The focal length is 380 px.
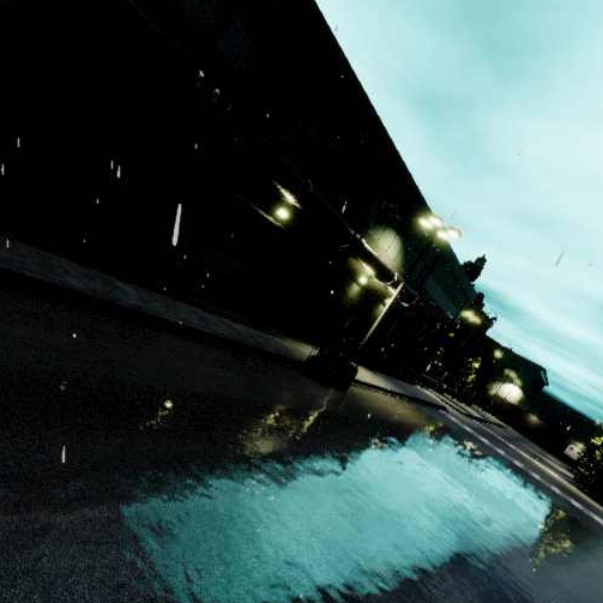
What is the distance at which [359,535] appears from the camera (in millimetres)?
6244

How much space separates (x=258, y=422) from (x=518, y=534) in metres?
9.78

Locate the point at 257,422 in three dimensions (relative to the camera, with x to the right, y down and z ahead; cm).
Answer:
(-99, 269, 816)

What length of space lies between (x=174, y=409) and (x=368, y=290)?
1971 cm

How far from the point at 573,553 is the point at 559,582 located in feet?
17.0

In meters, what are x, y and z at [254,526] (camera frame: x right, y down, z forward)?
(-0.64, 3.04, 4.89)

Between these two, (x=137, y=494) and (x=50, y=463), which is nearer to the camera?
(x=50, y=463)

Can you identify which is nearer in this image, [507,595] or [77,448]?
[77,448]

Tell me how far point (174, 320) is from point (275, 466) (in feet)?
18.4

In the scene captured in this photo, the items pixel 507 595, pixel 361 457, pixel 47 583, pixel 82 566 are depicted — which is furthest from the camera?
pixel 361 457

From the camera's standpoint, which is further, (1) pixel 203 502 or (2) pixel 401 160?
(2) pixel 401 160

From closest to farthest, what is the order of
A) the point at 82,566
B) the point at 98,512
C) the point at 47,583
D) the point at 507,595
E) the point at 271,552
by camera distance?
the point at 47,583
the point at 82,566
the point at 98,512
the point at 271,552
the point at 507,595

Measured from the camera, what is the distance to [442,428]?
24278 millimetres

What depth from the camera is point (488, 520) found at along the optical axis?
11354 mm

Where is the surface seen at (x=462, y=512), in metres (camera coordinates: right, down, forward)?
(4.49, 6.00, 10.63)

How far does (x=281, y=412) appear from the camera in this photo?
9.62 meters

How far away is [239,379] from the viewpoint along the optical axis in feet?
33.3

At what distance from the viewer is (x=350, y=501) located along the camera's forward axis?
7227 mm

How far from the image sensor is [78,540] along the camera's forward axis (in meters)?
3.27

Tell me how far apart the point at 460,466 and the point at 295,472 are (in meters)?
12.3

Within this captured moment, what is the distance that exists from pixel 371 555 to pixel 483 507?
338 inches

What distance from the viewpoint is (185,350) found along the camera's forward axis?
9.80m

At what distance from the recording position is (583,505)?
97.5 feet
